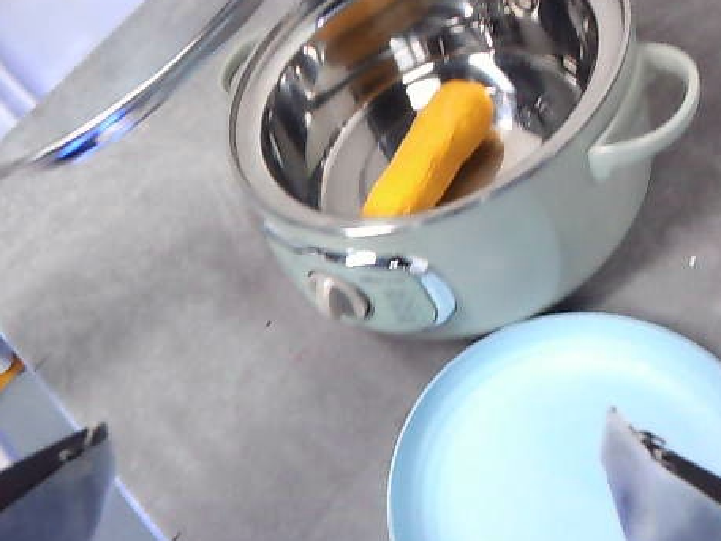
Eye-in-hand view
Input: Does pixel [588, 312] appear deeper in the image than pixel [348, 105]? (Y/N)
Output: N.
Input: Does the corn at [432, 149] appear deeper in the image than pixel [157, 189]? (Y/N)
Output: N.
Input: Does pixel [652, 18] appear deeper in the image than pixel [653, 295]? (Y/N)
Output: Y.
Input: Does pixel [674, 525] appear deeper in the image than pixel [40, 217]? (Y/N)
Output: N.
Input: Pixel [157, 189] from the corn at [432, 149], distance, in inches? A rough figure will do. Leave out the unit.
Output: 13
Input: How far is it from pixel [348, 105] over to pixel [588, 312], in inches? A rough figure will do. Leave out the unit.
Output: 9
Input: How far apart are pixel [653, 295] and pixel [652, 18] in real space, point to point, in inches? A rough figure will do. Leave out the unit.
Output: 9
